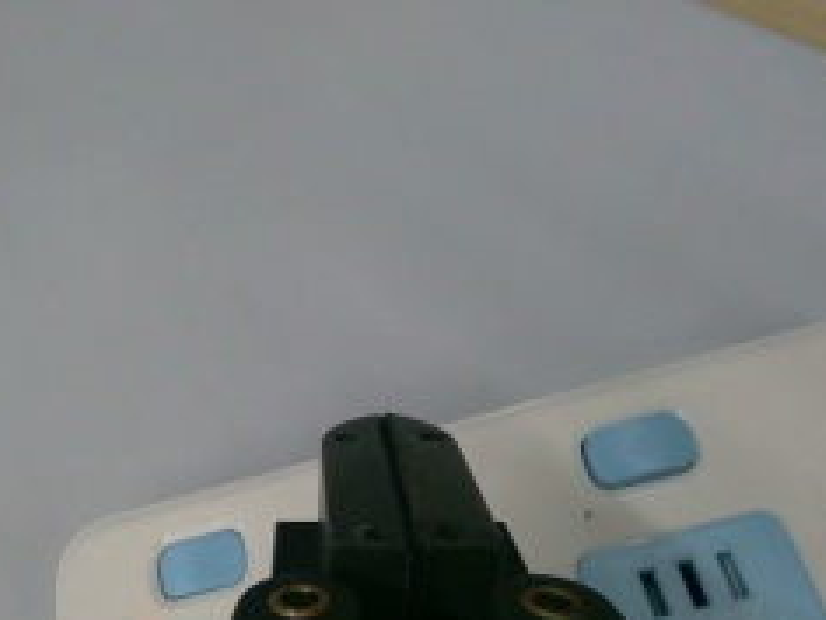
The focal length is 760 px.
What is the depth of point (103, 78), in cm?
27.2
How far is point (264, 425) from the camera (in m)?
0.192
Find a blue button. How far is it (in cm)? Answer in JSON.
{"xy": [642, 450], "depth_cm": 13.5}
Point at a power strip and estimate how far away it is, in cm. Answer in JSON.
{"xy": [754, 485], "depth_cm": 12.8}
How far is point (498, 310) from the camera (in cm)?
18.8
